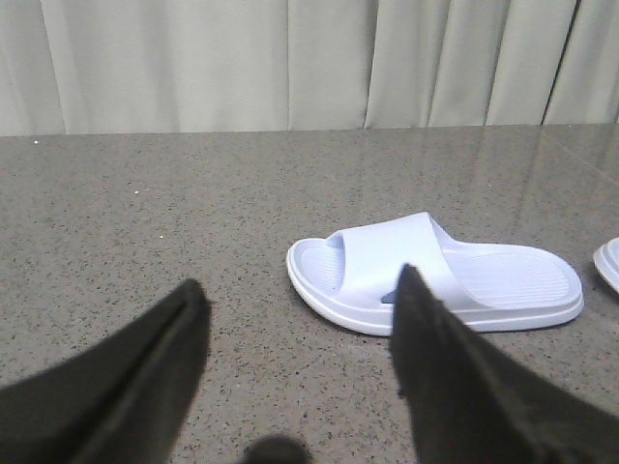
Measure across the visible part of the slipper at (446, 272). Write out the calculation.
Physical size ~ 22.6 cm
Edge pixels: (291, 279), (571, 267)
Size in the image = sqrt((571 - 291)**2 + (279 - 267)**2) = 280 px
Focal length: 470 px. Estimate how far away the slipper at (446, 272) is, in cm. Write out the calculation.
Depth = focal length * physical size / size in the image = 470 * 22.6 / 280 = 37.9 cm
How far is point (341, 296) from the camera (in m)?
0.356
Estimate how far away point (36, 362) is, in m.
0.331
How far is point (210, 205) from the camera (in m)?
0.519
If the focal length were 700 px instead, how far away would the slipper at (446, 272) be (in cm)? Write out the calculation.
Depth = focal length * physical size / size in the image = 700 * 22.6 / 280 = 56.5 cm
